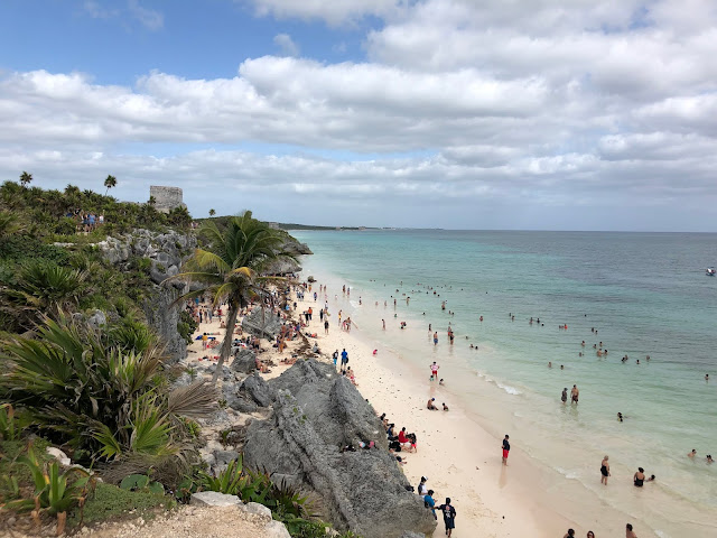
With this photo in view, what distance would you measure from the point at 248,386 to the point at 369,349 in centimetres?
1434

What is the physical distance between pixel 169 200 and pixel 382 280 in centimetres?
3151

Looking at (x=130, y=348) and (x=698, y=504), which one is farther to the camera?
(x=698, y=504)

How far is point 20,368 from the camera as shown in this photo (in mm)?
5320

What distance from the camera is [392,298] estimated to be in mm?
49500

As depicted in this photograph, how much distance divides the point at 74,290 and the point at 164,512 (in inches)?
256

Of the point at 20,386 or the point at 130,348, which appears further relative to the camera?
the point at 130,348

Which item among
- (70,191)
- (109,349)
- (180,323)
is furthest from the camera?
(70,191)

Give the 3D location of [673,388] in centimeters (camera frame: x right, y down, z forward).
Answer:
(1722, 652, 2339)

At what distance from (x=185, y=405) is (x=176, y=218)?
1685 inches

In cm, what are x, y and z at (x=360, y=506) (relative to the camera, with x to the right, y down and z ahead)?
(4, 551, 995)

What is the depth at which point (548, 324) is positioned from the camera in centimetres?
3784

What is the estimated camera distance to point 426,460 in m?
15.3

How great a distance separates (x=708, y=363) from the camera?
2786 cm

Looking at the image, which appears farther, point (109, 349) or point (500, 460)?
point (500, 460)

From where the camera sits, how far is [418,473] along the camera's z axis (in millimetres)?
14414

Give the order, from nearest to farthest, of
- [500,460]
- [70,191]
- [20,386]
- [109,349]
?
[20,386]
[109,349]
[500,460]
[70,191]

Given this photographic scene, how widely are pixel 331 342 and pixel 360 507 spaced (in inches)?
809

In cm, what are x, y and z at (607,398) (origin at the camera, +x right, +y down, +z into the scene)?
(1267, 658, 2177)

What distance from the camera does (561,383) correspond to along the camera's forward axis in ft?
77.0

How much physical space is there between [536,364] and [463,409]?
9.14 metres

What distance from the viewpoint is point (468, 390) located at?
22438mm

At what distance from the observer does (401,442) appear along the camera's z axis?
15.9m
